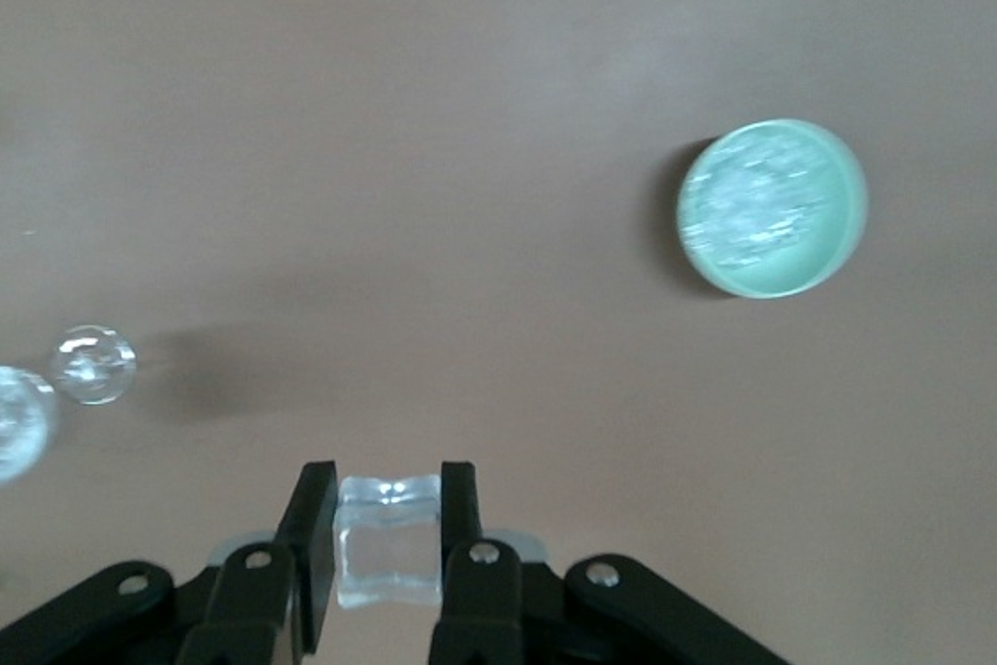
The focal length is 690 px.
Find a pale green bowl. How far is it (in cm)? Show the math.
Pixel: (804, 263)
Endpoints: (678, 209), (865, 209)
Apparent span = 865 − 678 = 187 px
True span ≈ 14.2 cm
Depth = focal length × true span ÷ apparent span = 690 × 14.2 ÷ 187 = 52.4 cm
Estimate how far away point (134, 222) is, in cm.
58.0
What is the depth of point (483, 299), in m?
0.586
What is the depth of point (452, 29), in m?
0.559
